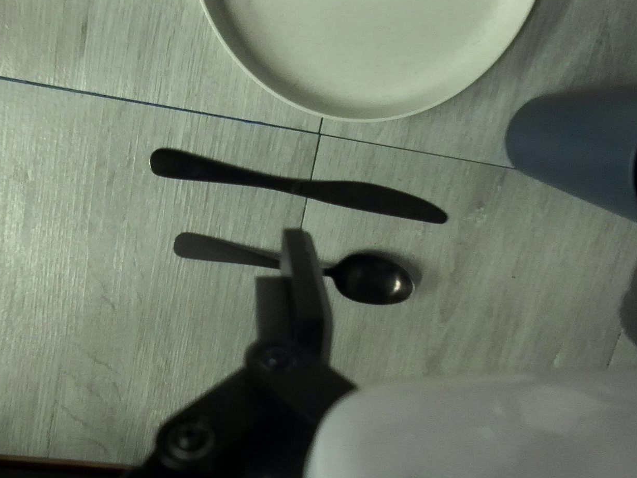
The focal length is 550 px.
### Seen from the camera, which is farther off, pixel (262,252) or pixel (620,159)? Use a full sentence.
Between pixel (262,252) and pixel (620,159), the greater distance from the camera belongs to pixel (262,252).

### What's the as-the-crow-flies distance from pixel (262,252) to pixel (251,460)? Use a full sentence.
From pixel (262,252) to pixel (251,460) it is 34.1 cm.

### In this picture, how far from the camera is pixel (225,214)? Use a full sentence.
Pixel (225,214) lies at roughly 42.9 cm from the camera.

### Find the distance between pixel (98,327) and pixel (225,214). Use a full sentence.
The distance of pixel (98,327) from pixel (225,214) is about 13.6 cm.

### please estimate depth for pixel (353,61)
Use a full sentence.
The depth of pixel (353,61) is 42.0 cm.

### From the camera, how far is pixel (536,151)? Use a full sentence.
From the look of it, pixel (536,151) is 42.7 cm from the camera.

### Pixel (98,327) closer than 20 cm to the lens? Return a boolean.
false

